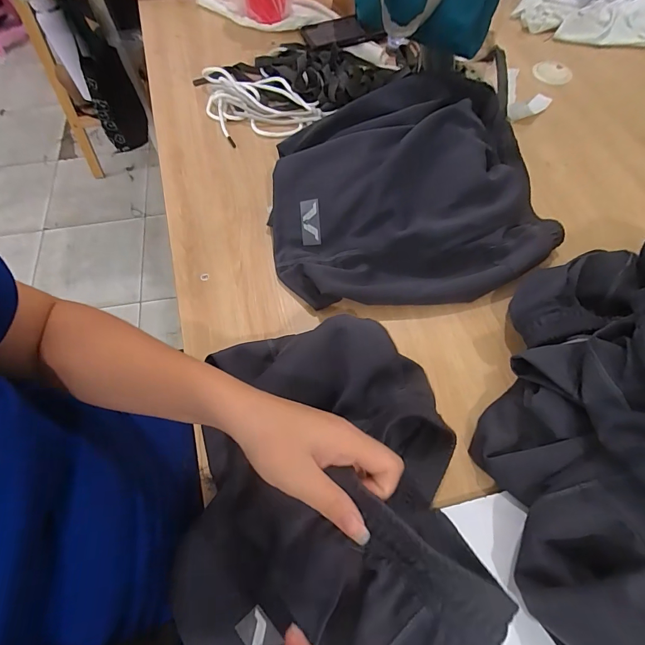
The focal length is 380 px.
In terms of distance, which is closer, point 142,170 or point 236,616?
point 236,616

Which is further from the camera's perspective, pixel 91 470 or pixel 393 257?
pixel 393 257

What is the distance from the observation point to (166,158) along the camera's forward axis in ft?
1.992

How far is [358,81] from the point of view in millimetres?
626

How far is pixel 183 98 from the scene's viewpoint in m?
0.681

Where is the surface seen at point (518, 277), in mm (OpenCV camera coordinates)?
(249, -57, 486)

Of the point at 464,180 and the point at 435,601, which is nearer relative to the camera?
the point at 435,601

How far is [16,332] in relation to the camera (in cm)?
29.4

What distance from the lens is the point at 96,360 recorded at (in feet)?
0.979

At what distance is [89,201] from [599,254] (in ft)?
5.885

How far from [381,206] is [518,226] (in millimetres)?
184

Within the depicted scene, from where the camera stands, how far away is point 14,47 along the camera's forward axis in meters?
1.981

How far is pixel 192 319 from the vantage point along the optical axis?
1.550ft

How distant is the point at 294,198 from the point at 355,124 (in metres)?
0.124

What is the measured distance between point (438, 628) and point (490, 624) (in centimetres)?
3.2

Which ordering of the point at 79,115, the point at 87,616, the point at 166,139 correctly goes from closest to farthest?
the point at 87,616, the point at 166,139, the point at 79,115

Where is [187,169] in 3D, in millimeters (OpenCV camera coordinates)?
(-213, -242, 595)

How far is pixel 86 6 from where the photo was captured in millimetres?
1016

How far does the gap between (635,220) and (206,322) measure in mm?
605

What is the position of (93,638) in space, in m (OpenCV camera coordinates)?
(-0.170, 0.235, 0.277)

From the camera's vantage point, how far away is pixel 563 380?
0.367 m

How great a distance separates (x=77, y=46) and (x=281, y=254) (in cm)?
101.4

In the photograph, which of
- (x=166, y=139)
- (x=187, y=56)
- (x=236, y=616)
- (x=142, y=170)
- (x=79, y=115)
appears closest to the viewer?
(x=236, y=616)
